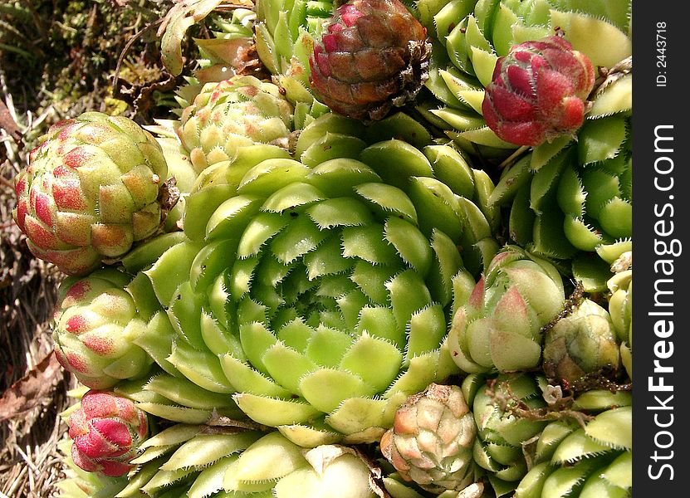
the red and green bud rosette at [99, 329] width, estimated (m): 0.02
the central green rosette at [323, 286] measured width (m): 0.05
the red and green bud rosette at [99, 329] distance to camera (m): 0.16
